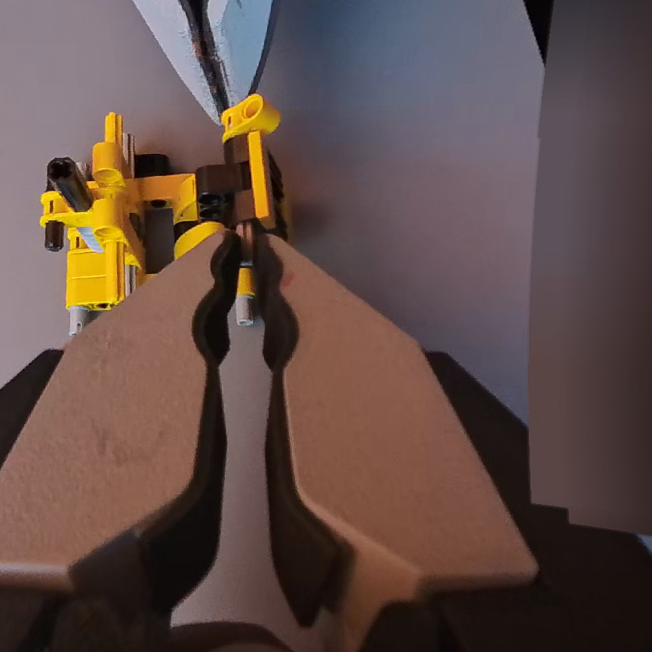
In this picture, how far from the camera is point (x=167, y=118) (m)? Its depth is about 0.194m.
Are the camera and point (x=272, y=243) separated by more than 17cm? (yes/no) no
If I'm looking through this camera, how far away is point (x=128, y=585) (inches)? About 2.6in from the camera.
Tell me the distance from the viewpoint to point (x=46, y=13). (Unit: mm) The depth is 200mm.
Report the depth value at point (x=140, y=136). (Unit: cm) Looks like 19.2cm.
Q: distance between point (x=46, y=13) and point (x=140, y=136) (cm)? Roughly 6.3cm.
